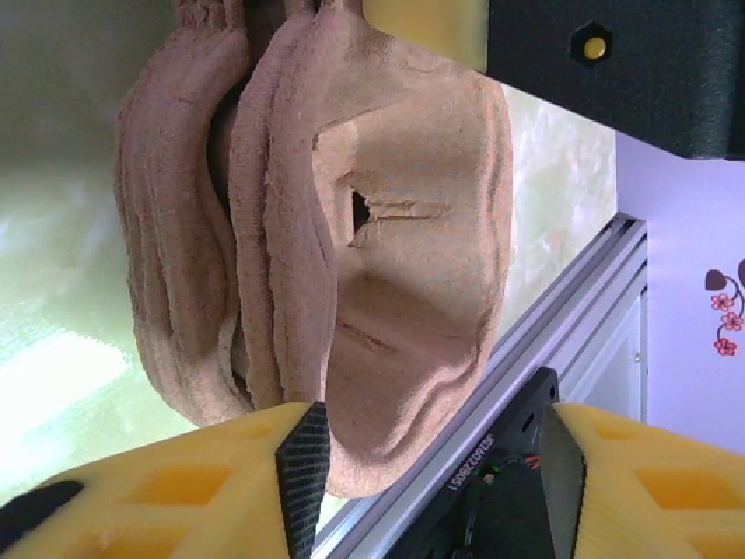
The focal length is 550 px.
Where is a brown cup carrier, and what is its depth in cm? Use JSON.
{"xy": [356, 230], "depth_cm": 18.5}
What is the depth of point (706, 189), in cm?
48.9
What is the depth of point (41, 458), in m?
0.144
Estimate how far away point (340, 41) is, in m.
0.096
